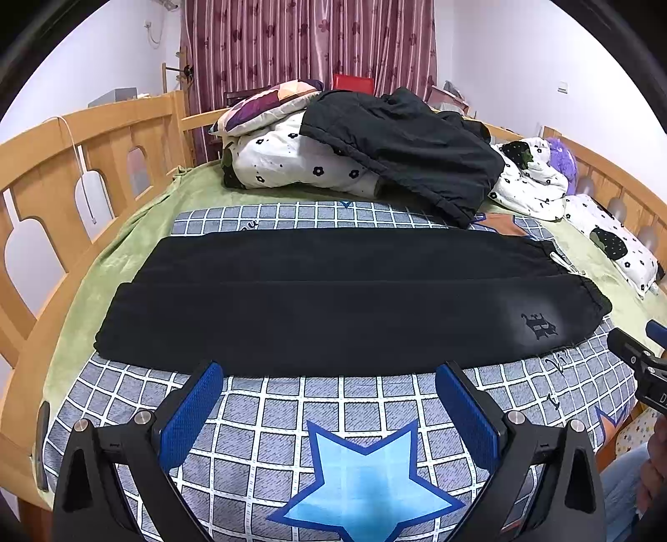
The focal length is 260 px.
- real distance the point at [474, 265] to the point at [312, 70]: 221.3cm
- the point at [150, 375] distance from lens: 25.6cm
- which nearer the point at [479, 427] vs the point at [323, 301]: The point at [479, 427]
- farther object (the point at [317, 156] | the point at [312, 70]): The point at [312, 70]
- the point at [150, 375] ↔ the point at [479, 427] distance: 34.3cm
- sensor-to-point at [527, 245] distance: 46.3cm
